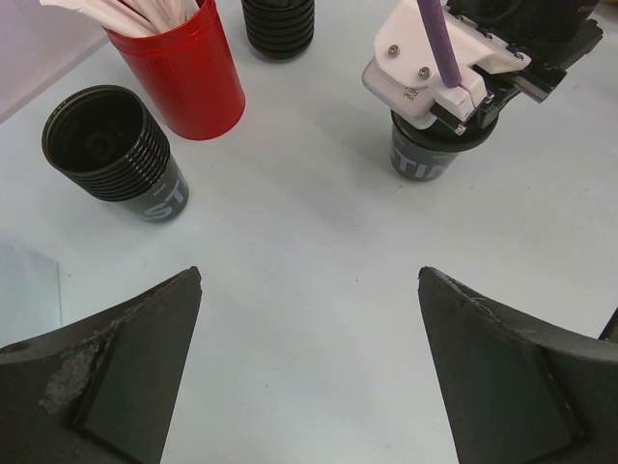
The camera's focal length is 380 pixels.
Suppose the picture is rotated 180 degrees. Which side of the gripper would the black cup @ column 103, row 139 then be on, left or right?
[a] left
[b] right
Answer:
[b] right
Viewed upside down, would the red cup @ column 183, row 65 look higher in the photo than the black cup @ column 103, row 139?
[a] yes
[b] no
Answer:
[b] no
